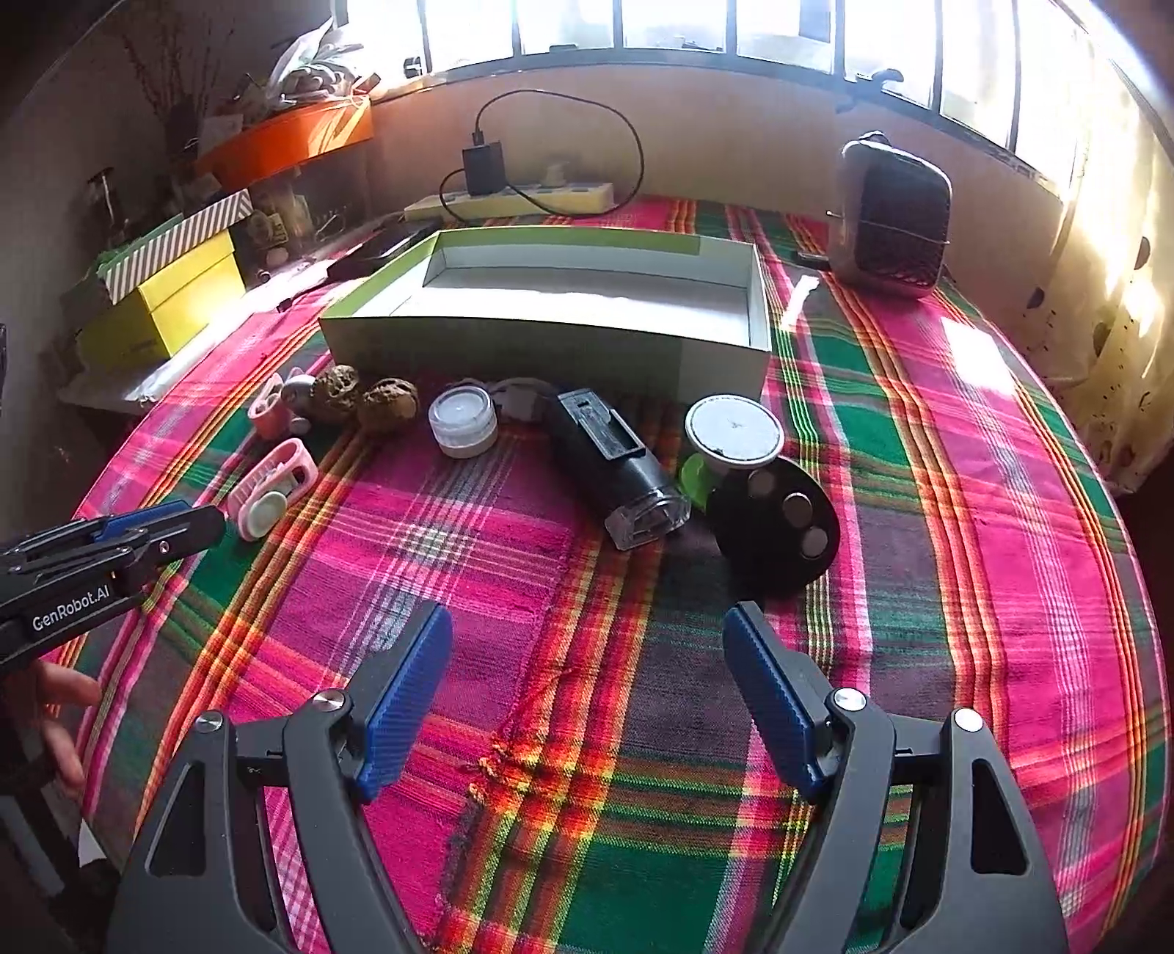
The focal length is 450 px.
If the image were wrongly displayed as its mirror image, which way would one look from the small heater at (892, 216) to find the small white jar at (464, 419), right or left?
right
With +z pointing forward from the camera, does the small heater at (892, 216) have the lesser z coordinate compared with the black disc at (782, 524)?
no
Sweeping upward from the bottom border of the picture, would the small white jar at (464, 419) be reached before the small heater at (892, 216)?
yes
In a mirrored copy of this image, which would be further left, the small white jar at (464, 419) or the small heater at (892, 216)?
the small heater
Would a student be correct in claiming the camera is closer to the black disc at (782, 524) than to the small heater at (892, 216)?
yes
